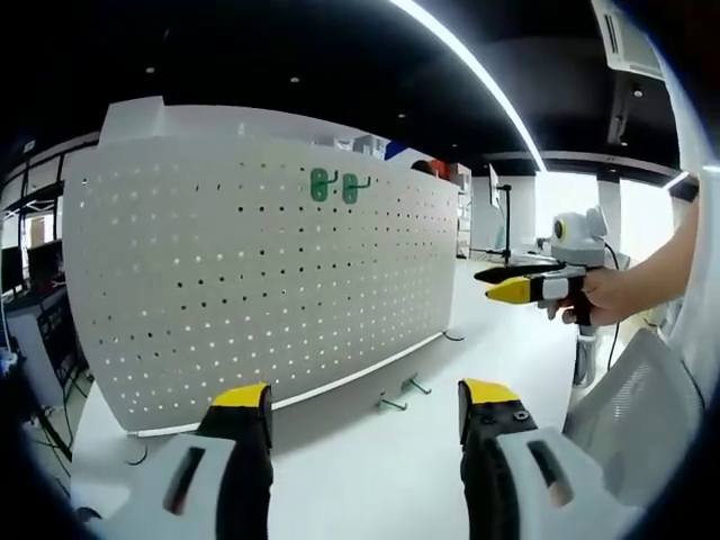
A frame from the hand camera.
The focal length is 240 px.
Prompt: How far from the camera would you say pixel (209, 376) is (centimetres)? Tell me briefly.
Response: Pixel (209, 376) lies at roughly 23.6 centimetres from the camera.

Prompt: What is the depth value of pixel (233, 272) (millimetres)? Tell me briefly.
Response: The depth of pixel (233, 272) is 244 millimetres.

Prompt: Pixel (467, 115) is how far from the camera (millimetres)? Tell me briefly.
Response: Measured from the camera, pixel (467, 115) is 2753 millimetres away.

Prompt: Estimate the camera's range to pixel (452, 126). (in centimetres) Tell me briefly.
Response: Pixel (452, 126) lies at roughly 313.6 centimetres from the camera.

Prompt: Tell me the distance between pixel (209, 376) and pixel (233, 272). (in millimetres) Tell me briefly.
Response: The distance separating pixel (209, 376) and pixel (233, 272) is roughly 139 millimetres.

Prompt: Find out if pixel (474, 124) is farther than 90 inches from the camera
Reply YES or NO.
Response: YES.

